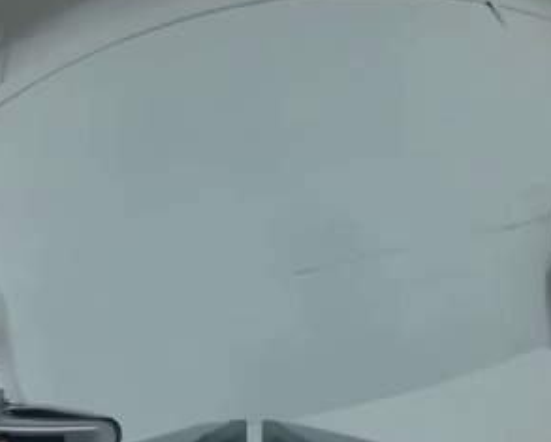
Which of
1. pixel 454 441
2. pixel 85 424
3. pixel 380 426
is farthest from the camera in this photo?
pixel 380 426

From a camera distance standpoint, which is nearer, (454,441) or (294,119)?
(454,441)

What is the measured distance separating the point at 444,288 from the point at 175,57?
1216 millimetres

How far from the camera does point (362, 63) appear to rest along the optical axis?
3.207ft

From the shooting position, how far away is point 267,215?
842 millimetres

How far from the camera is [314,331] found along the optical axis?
758 millimetres

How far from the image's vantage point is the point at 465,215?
84.1 cm

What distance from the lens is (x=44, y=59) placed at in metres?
1.049

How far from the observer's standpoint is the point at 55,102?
38.27 inches

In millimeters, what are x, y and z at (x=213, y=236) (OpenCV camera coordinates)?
(-183, 42, 827)

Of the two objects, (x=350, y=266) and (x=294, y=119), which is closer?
(x=350, y=266)

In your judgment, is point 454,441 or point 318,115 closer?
point 454,441

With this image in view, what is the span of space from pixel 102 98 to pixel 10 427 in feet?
3.777

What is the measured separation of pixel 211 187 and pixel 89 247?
453 millimetres

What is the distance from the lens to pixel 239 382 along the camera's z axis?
0.722 meters

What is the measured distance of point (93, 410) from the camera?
0.694 metres

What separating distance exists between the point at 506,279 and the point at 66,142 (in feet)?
5.307

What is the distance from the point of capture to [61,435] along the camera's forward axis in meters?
0.121

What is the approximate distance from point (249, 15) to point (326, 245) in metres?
0.941

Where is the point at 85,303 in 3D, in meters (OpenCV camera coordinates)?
(-0.619, 0.249, 0.780)

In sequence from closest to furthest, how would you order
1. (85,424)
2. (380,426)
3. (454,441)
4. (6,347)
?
(85,424)
(454,441)
(380,426)
(6,347)

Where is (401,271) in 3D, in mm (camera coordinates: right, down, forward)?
(375, 141, 799)

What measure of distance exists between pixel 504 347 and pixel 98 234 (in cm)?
138.9
